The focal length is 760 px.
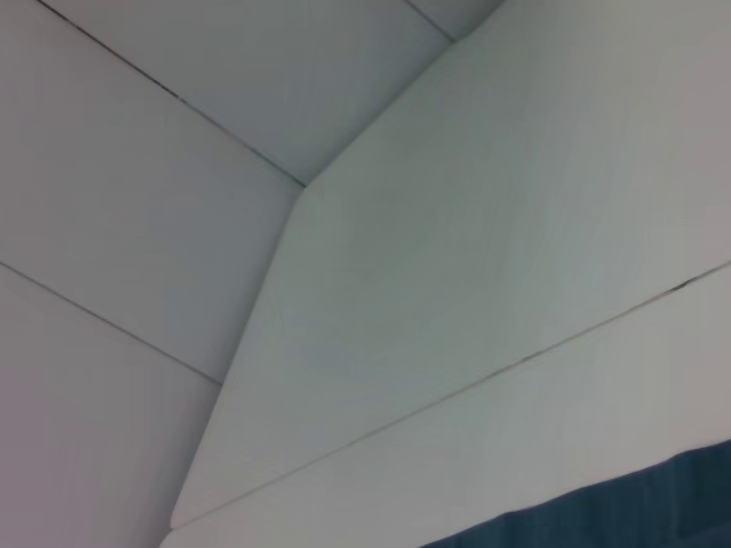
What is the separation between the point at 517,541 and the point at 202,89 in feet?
2.90

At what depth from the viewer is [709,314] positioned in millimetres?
381

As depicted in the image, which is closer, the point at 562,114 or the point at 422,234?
the point at 562,114

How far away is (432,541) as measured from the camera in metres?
0.47

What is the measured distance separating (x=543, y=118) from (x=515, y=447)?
32.7cm

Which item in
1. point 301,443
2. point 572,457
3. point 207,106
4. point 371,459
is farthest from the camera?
point 207,106

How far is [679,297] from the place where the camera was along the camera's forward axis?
404 millimetres

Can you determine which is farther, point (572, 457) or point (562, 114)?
point (562, 114)

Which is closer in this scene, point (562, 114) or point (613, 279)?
point (613, 279)

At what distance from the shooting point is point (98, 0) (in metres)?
1.04

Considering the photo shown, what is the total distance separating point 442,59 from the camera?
1.02 meters

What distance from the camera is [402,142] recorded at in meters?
0.97

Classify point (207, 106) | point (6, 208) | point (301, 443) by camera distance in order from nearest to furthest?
point (301, 443), point (6, 208), point (207, 106)

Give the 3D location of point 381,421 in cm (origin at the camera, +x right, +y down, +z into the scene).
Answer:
(1.2, 11.7, 60.5)

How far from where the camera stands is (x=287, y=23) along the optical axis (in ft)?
3.37

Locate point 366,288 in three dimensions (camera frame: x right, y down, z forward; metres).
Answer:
(0.001, 0.015, 0.788)

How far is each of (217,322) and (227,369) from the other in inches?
2.74

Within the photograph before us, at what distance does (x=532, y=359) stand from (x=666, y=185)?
13.5 centimetres

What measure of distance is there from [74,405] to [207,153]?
42.8 centimetres

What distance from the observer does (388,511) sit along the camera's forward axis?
52.6cm

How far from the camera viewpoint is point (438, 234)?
2.334 ft

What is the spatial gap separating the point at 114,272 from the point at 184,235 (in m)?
0.12

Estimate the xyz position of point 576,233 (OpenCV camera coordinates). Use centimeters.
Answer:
(14.4, -2.8, 51.9)
